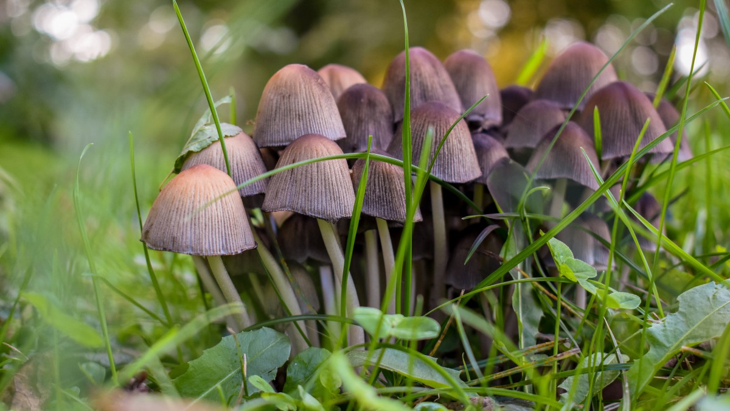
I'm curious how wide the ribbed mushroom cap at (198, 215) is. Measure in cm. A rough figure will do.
2 cm or so.
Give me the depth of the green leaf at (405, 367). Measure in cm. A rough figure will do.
About 16 cm from the camera.
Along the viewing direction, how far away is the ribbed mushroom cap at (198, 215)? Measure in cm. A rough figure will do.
The camera is 16 cm from the ribbed mushroom cap at (198, 215).
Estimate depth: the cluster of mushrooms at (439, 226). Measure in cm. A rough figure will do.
That's 20 cm.
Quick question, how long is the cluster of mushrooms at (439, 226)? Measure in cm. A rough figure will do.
Looks like 15 cm.
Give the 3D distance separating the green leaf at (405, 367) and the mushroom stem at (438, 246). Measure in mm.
About 49 mm.
